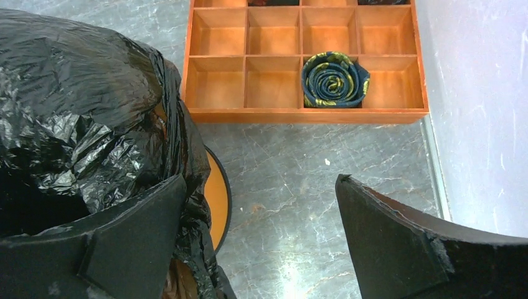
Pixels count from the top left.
(1) Suppose a camera move to centre the bag at (75,100) is too large. Which side of centre will the bag at (75,100) end up on, right or left?
Solution: right
(2) To centre the bag at (75,100) in a zoomed-in view, which direction should the view window pan, left or right?
Solution: left
